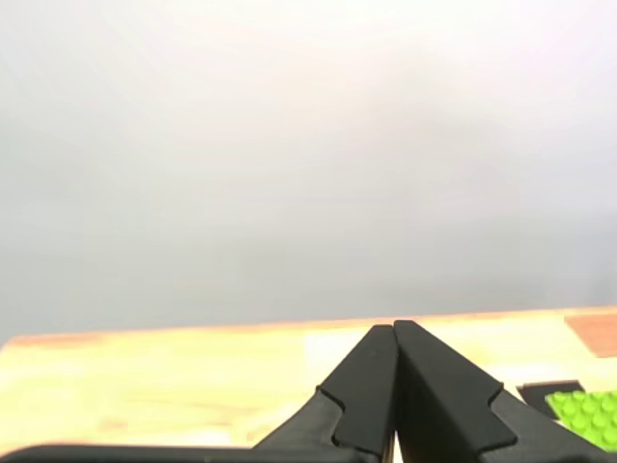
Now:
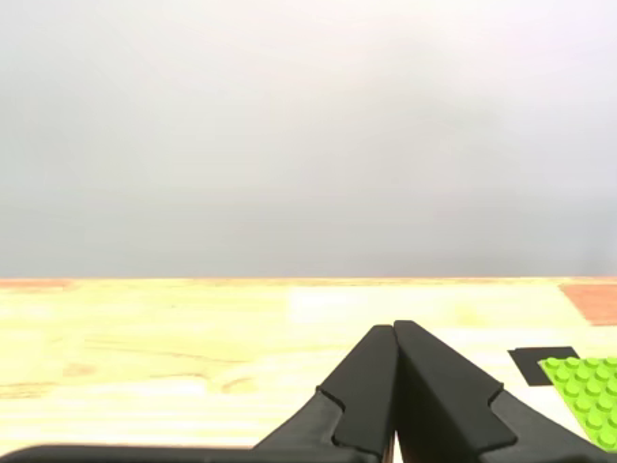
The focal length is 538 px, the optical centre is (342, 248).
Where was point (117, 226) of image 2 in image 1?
[136, 270]
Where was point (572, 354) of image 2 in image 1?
[578, 388]
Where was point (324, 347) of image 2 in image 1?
hidden
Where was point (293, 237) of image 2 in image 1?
[306, 272]
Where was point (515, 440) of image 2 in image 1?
on the gripper
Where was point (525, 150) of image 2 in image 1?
[528, 177]
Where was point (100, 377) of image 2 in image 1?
[131, 431]
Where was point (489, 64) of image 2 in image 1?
[488, 97]
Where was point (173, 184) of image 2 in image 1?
[189, 227]
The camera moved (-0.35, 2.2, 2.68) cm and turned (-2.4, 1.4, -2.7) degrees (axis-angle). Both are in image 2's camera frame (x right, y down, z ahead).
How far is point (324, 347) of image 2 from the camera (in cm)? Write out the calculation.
In image 1: hidden, so can't triangulate
Estimated depth ≈ 42.2 cm
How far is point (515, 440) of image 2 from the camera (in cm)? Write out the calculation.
In image 1: it moves with the camera, so can't triangulate
Estimated depth ≈ 6.0 cm
